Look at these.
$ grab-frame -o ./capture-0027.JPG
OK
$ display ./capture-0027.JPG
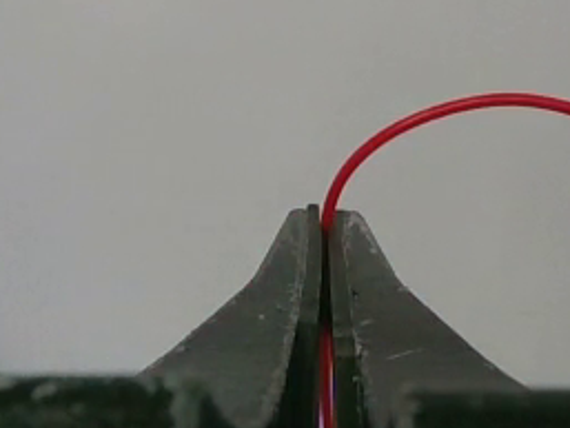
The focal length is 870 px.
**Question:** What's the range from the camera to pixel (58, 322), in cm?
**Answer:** It's roughly 73cm from the lens.

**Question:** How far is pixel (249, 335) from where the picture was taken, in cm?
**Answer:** Roughly 9cm.

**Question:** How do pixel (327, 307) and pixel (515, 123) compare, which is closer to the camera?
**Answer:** Pixel (327, 307) is closer.

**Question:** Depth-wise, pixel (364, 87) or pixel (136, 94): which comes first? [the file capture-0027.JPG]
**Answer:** Closer: pixel (364, 87)

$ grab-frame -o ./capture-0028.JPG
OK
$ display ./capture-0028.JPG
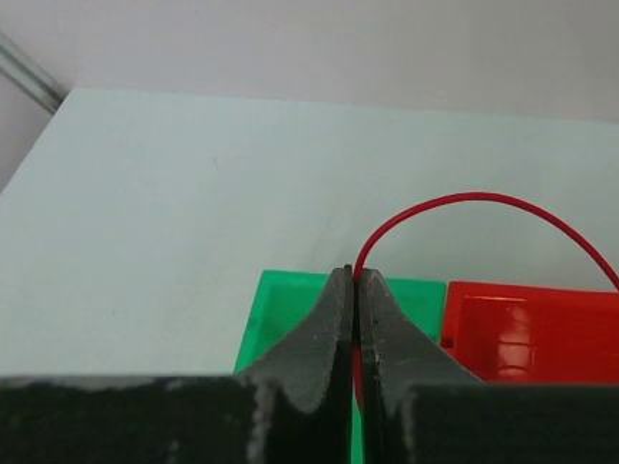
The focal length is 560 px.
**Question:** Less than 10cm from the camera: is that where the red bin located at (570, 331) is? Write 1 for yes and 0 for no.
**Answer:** 0

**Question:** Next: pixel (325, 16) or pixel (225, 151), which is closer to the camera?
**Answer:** Closer: pixel (325, 16)

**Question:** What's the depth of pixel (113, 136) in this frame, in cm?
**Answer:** Roughly 64cm.

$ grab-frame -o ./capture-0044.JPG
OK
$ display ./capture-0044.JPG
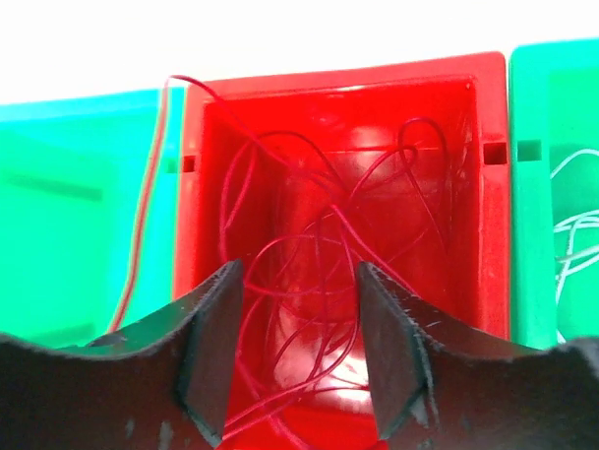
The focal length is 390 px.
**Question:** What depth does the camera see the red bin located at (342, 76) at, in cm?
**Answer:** 14cm.

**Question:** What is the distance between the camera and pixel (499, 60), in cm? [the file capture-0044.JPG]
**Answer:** The camera is 12cm from pixel (499, 60).

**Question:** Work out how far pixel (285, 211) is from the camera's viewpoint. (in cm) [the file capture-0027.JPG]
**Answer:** Pixel (285, 211) sits about 49cm away.

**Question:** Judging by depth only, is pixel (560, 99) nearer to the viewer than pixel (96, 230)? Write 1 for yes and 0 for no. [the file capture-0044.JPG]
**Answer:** 1

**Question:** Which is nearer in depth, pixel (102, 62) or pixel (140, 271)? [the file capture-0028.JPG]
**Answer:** pixel (140, 271)

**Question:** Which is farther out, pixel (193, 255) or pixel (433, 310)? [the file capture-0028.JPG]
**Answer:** Pixel (193, 255) is more distant.

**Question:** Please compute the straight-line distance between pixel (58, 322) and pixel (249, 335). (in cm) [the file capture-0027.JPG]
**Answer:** Around 66cm, point to point.

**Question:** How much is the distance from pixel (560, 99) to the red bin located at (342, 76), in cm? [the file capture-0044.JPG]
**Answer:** The distance is about 8cm.

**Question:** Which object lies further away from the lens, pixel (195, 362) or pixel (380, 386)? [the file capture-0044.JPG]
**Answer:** Farther: pixel (380, 386)

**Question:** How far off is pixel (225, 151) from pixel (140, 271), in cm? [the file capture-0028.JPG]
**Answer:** ~14cm

